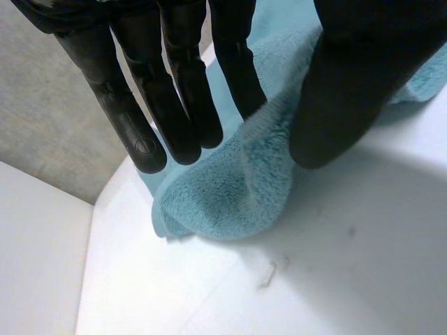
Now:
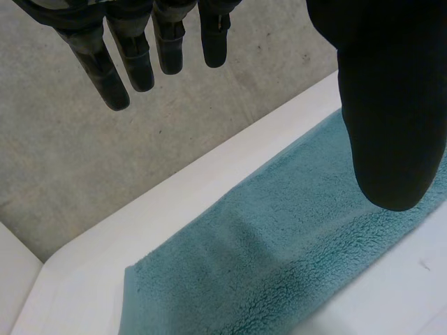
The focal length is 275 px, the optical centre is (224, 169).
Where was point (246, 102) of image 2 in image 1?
out of view
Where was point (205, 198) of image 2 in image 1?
hidden
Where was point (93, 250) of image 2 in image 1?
[123, 181]
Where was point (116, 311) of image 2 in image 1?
[146, 210]
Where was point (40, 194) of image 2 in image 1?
[64, 151]
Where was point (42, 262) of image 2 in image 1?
[93, 204]
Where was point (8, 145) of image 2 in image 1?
[18, 118]
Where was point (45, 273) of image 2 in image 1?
[96, 210]
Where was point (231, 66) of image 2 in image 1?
out of view
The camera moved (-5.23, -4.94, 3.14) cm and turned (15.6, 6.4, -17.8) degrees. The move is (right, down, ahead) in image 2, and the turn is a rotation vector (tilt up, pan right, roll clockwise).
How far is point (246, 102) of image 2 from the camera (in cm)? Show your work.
Match in image 1: out of view, so can't triangulate
Estimated depth ≈ 67.6 cm
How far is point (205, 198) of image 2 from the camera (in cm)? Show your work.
Match in image 1: hidden, so can't triangulate
Estimated depth ≈ 45.2 cm
